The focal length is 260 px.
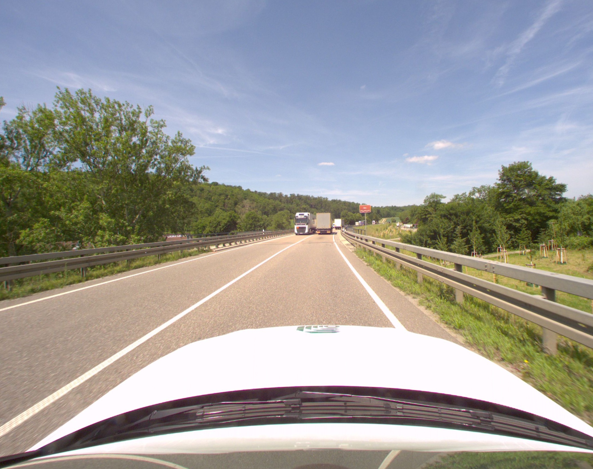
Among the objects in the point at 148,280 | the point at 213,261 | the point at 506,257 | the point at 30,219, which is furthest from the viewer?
the point at 506,257

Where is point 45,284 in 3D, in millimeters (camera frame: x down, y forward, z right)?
(1355, 7908, -6942)

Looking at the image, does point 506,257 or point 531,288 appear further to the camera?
point 506,257

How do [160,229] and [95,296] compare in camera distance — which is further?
[160,229]

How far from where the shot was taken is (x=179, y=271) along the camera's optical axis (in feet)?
32.1

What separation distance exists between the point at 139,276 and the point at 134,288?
213 cm

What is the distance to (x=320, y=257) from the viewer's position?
12.6 m

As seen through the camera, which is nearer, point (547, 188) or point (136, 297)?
point (136, 297)

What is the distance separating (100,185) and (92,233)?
5481 mm

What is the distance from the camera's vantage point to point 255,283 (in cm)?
720

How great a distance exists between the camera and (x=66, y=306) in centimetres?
562

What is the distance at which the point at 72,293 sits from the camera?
670 cm

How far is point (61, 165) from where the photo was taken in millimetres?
32996

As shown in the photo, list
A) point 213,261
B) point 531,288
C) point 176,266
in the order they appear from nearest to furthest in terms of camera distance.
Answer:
point 176,266, point 213,261, point 531,288

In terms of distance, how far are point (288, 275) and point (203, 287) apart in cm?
255

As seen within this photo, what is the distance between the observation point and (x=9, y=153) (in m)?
31.7

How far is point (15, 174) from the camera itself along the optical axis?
25735 mm

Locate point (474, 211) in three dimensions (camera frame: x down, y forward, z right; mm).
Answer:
(-4059, 44645, 31806)

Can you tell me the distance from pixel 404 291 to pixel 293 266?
4.99 metres

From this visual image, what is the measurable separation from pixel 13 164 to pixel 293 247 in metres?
29.6

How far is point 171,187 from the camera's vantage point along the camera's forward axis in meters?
33.2

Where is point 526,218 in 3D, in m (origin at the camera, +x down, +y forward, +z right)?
(-3.57, 55.11, 51.36)

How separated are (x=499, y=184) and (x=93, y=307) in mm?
64654
